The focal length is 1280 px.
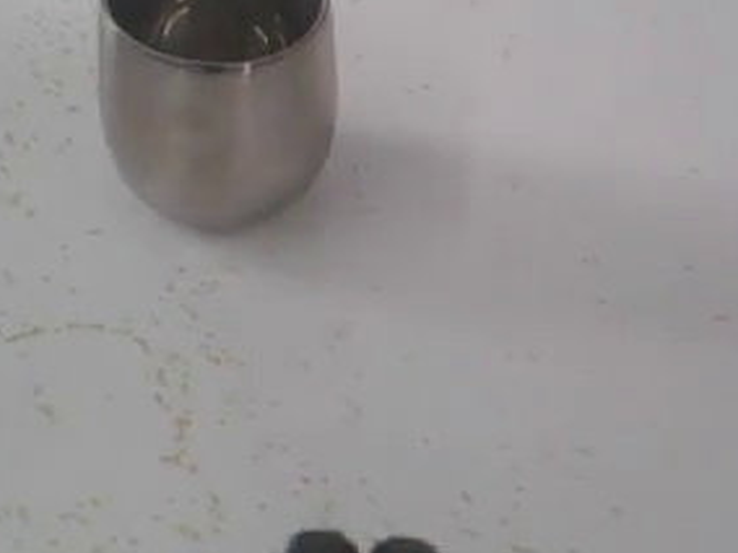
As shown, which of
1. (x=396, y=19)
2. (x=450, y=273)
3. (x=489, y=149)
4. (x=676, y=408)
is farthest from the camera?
(x=396, y=19)

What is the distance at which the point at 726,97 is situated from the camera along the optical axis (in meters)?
0.470

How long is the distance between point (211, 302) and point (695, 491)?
6.06 inches

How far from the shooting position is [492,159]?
0.443 metres

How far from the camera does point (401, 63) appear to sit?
0.472 meters

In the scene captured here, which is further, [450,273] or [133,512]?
[450,273]

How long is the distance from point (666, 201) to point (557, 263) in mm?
50

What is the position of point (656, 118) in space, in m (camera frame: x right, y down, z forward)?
(0.103, -0.057, 0.461)

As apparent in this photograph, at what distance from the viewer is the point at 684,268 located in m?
0.415

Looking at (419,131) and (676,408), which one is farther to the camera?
(419,131)

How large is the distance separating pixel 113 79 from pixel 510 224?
0.138 metres

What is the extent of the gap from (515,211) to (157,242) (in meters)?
0.119

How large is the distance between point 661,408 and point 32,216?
207mm

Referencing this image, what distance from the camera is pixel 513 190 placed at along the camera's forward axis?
17.06 inches

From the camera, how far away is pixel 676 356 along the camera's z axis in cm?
39.2

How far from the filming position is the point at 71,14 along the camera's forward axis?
0.480 metres

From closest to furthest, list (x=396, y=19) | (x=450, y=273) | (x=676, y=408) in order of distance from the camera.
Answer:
(x=676, y=408), (x=450, y=273), (x=396, y=19)

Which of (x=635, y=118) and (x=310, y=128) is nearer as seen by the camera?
(x=310, y=128)

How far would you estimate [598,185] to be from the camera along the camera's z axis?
1.435 feet

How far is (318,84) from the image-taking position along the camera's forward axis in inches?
15.36

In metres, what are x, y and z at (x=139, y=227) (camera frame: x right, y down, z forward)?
(-0.074, -0.016, 0.414)

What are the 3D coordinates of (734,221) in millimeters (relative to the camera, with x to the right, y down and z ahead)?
(122, -18, 430)

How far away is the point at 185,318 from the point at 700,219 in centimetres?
17.4
